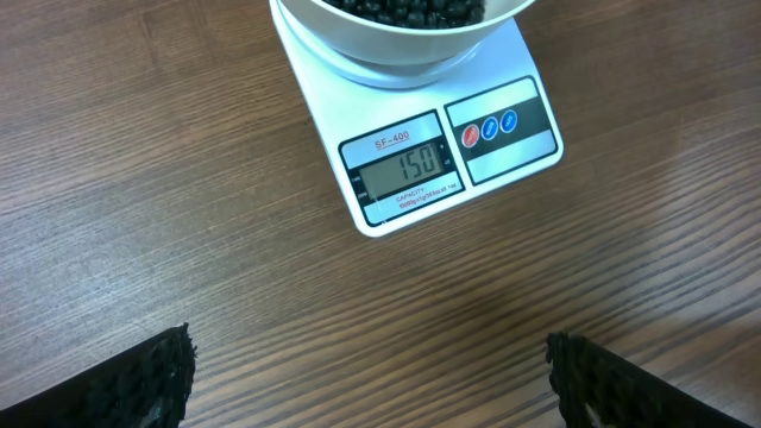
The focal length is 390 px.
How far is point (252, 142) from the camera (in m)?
0.25
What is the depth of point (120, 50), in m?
0.24
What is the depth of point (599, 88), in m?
0.29
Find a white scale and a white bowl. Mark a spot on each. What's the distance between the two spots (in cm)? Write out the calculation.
White scale: pixel (429, 144), depth ≈ 24.3 cm
White bowl: pixel (378, 43), depth ≈ 17.4 cm
Gap across the image ≈ 4.6 cm
Depth gap = 24.3 - 17.4 = 6.9 cm
Distance = √(gap across the image² + depth gap²) = √(4.6² + 6.9²) = 8.3 cm
